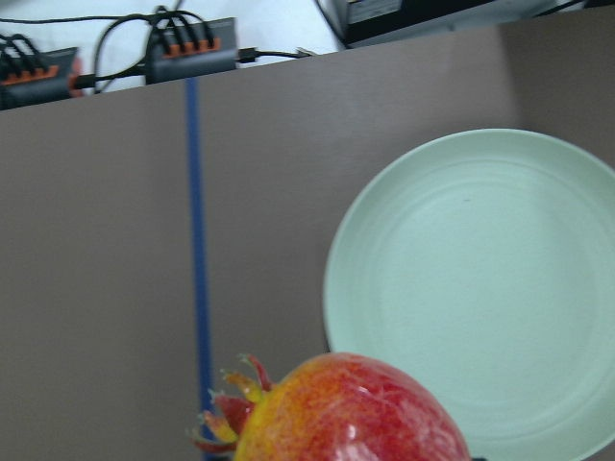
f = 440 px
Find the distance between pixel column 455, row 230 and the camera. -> 0.328 m
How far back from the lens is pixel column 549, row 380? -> 0.304 m
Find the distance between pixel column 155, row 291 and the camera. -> 0.343 m
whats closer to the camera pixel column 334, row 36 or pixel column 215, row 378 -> Pixel column 215, row 378
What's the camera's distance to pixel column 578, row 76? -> 0.345 m
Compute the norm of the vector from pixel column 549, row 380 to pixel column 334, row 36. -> 0.394 m
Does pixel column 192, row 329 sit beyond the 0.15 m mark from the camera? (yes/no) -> Yes
